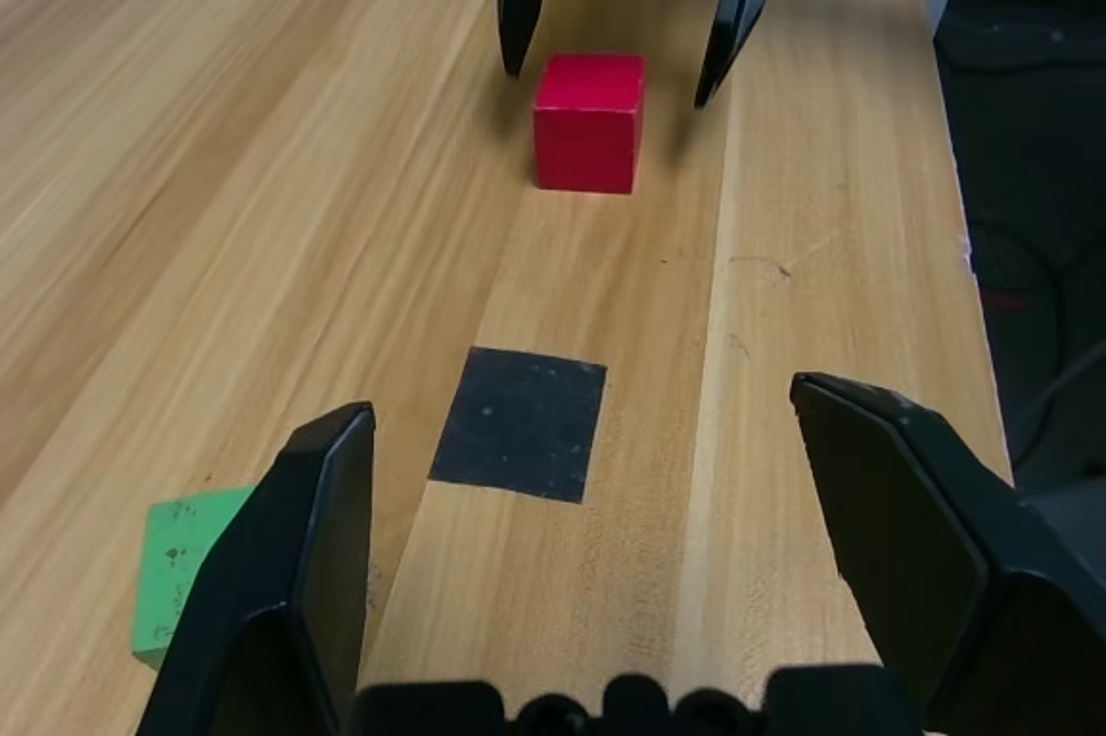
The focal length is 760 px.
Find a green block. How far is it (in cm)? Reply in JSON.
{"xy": [188, 524], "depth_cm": 19.6}
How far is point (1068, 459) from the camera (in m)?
1.019
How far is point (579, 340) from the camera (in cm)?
27.1
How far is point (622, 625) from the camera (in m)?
0.206
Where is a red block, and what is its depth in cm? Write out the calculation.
Location: (589, 100)
Edges: (582, 191), (591, 55)
Size in pixels = √((591 - 582)² + (191 - 55)²) = 136 px
Real size ≈ 5.5 cm
Depth = focal length × real size / size in pixels = 760 × 5.5 / 136 = 30.7 cm
